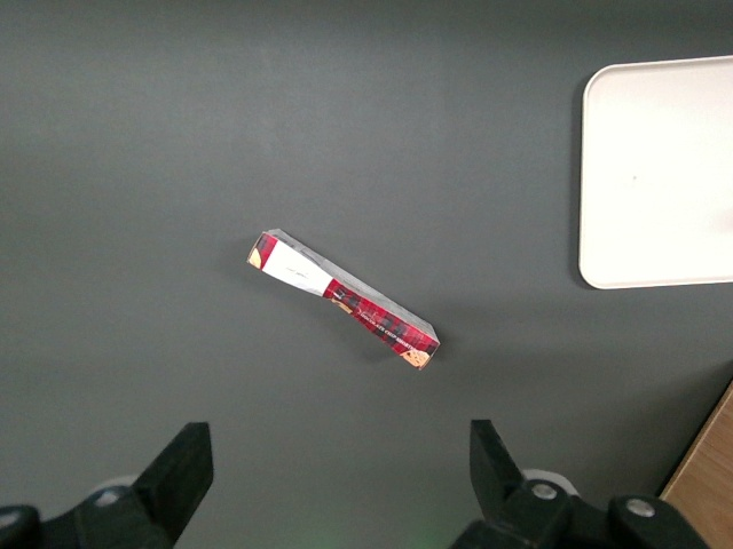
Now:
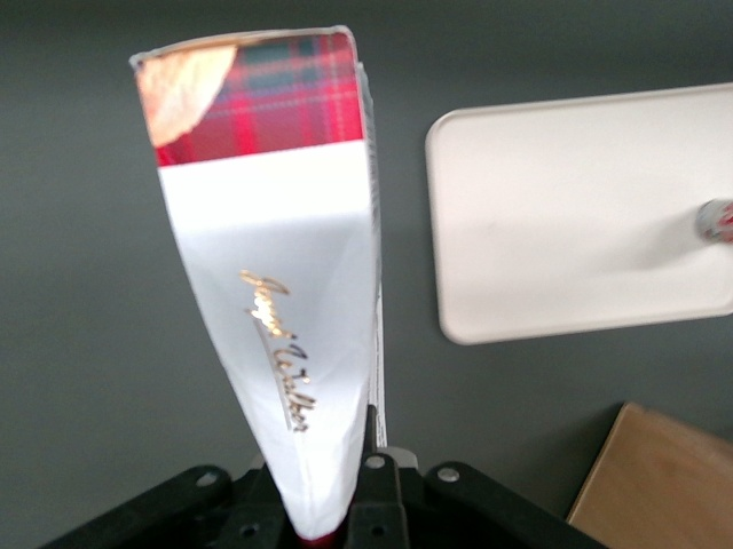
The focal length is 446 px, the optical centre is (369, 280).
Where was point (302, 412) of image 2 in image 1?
moved
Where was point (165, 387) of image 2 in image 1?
[317, 314]
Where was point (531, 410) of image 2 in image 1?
[655, 356]
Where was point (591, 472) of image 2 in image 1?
[709, 420]
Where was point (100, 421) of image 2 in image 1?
[255, 343]
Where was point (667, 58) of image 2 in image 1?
out of view
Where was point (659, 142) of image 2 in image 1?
out of view
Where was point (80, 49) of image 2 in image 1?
out of view
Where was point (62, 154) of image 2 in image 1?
[246, 95]
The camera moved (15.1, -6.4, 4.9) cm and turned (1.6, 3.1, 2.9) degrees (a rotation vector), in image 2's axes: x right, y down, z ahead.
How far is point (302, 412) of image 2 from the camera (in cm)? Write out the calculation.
Same point in image 1: it moved, so can't triangulate
Depth by eye ≈ 8.5 cm
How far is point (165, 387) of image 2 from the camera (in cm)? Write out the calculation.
Same point in image 1: (317, 314)
Lens distortion: small
Corrected for the turn = (317, 314) rotated by (-1.6, -3.1, -2.9) degrees = (294, 330)
Shift in x = 294 − 165 = 129 px
Pixels from centre = 294 − 369 = -75 px
Depth = (focal length × move right − pixels from centre × move ahead) ÷ shift = (446 × 15.1 − (-75) × 4.9) ÷ 129 = (6734.6 − (-367.5)) ÷ 129 = 7102.1 ÷ 129 = 55.1 cm
